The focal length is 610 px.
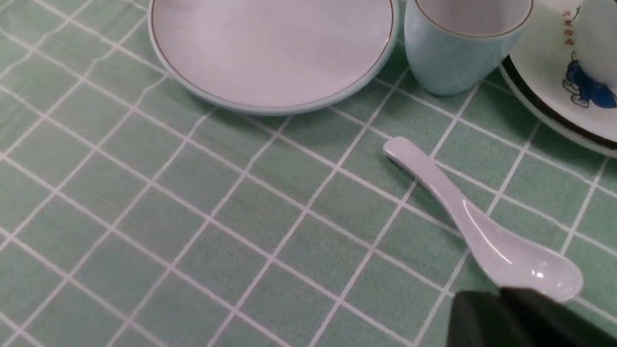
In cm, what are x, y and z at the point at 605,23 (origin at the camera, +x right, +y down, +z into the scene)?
(18.1, -9.1, 38.8)

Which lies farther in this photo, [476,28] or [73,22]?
[73,22]

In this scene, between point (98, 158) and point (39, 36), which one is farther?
point (39, 36)

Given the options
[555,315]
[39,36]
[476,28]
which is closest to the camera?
[555,315]

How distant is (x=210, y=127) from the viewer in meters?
0.420

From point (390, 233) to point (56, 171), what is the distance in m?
0.223

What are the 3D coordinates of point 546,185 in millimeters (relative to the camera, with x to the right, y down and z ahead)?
(153, 8, 407)

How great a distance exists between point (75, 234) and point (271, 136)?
0.469 ft

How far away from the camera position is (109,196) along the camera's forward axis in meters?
0.393

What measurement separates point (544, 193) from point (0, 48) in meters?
0.400

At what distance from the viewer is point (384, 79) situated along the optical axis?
446mm

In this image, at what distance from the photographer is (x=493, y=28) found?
40.7 centimetres

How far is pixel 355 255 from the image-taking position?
1.241 feet

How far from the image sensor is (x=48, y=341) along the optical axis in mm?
345

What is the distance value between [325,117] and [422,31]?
0.088 meters

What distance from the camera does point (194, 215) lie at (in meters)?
0.388

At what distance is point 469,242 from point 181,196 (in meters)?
0.183

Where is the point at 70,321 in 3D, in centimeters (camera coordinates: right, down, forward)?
(-13.9, 8.7, 35.1)

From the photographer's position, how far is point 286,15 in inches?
18.30

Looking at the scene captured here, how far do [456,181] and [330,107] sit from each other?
100 mm

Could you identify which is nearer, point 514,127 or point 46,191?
point 46,191

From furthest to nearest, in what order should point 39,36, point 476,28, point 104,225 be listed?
point 39,36
point 476,28
point 104,225

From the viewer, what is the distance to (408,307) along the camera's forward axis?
1.190 feet
